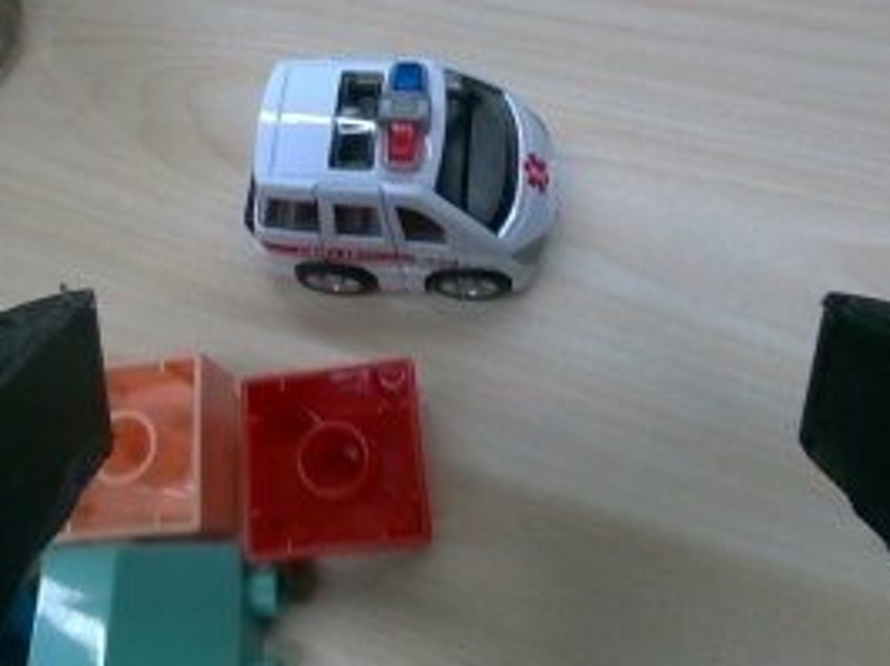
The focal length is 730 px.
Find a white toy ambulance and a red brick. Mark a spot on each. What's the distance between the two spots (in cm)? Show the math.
White toy ambulance: at (399, 179), depth ≈ 12.8 cm
Red brick: at (336, 456), depth ≈ 13.1 cm
Difference in the image plane ≈ 5.1 cm
Depth difference = 13.1 - 12.8 = 0.3 cm
Straight-line distance = sqrt(difference in the image plane^2 + depth difference^2) = sqrt(5.1^2 + 0.3^2) = 5.1 cm
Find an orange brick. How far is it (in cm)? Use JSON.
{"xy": [148, 450], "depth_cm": 13.1}
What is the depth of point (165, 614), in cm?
11.8
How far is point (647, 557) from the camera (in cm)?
13.6
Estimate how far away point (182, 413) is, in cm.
13.4
